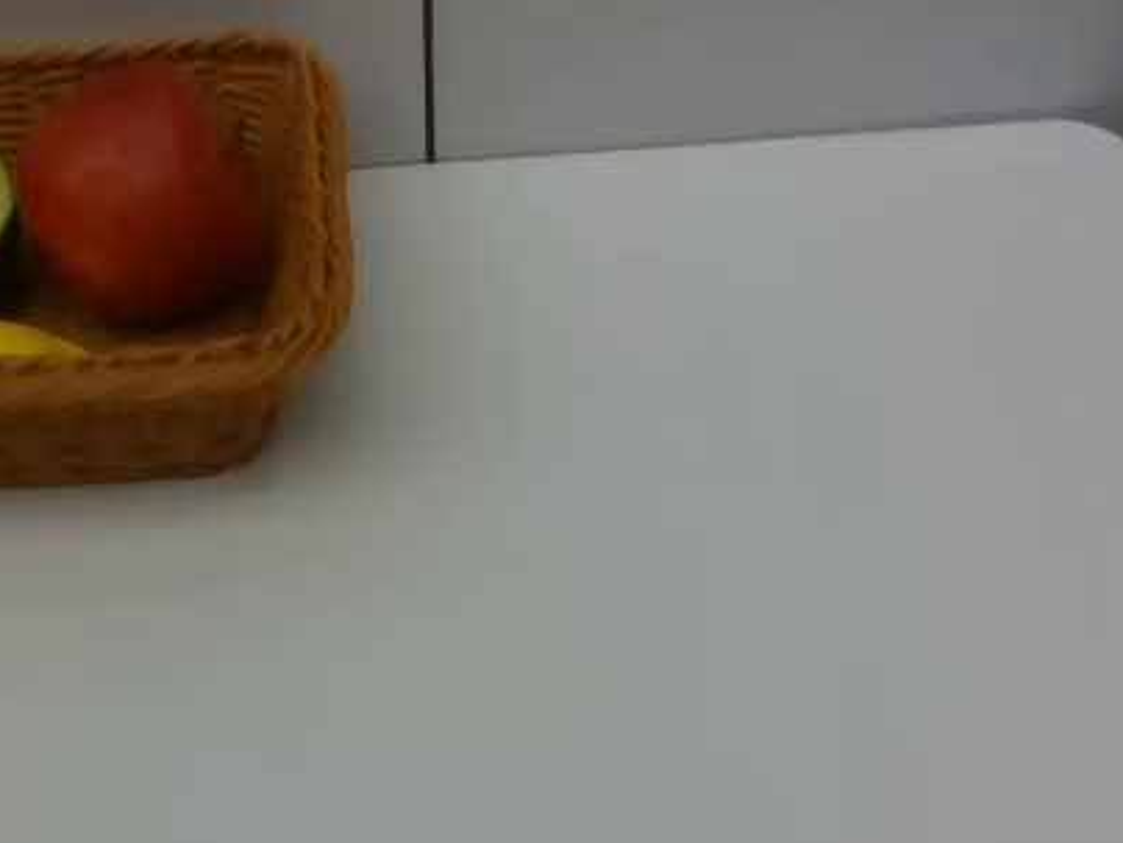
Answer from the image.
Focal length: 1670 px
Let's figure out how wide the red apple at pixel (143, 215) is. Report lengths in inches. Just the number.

2.7

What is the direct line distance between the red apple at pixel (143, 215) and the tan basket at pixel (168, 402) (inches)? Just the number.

3.2

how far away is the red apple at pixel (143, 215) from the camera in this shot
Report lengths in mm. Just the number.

534

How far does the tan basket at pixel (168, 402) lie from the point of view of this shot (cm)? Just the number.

48.7

